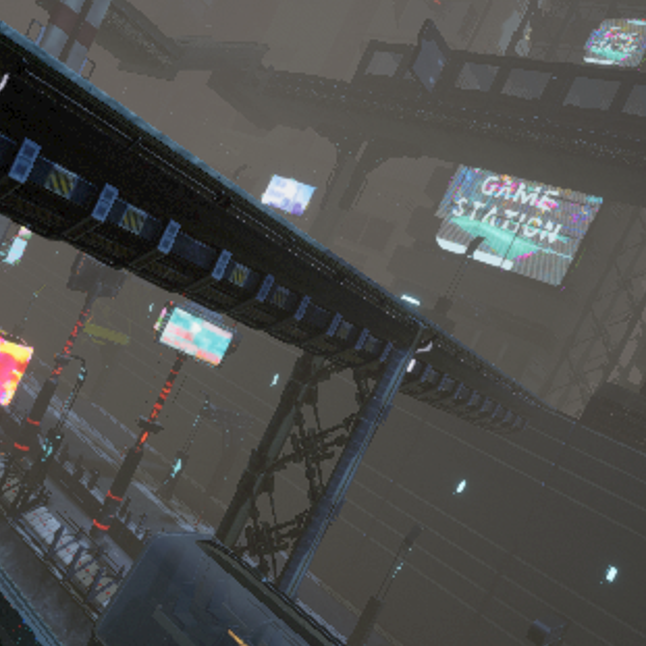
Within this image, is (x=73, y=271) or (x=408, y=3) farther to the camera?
(x=408, y=3)

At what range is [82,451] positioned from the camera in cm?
3263

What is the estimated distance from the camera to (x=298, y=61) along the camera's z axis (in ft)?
208

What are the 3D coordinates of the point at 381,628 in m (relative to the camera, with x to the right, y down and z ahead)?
(2.53, 13.68, 29.37)

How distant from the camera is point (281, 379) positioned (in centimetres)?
3613

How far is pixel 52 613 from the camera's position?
1938 cm

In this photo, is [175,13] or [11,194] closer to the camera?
[11,194]

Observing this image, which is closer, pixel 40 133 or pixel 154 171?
pixel 40 133

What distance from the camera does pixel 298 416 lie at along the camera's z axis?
19.0 m

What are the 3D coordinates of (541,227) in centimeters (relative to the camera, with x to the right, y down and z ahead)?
(1318, -576, 4189)

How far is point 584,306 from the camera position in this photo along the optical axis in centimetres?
4002

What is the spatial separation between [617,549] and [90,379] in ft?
109

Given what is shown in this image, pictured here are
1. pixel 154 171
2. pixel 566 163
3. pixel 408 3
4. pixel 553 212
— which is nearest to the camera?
pixel 154 171

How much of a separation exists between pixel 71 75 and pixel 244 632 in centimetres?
1257

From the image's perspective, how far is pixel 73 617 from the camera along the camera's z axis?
19218 millimetres

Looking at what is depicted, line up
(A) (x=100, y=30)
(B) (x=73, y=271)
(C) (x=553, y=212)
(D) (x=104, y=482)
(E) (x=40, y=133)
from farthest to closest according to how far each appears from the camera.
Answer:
(C) (x=553, y=212) → (A) (x=100, y=30) → (D) (x=104, y=482) → (B) (x=73, y=271) → (E) (x=40, y=133)

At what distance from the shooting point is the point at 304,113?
44.3 metres

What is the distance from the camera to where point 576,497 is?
26998mm

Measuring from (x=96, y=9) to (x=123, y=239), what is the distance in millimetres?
26896

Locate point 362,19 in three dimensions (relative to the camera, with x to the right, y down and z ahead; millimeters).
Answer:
(3291, -26838, 60639)

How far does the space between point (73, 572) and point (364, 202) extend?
4052 centimetres

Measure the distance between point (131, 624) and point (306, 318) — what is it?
28.3ft

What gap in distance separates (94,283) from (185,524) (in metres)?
11.9
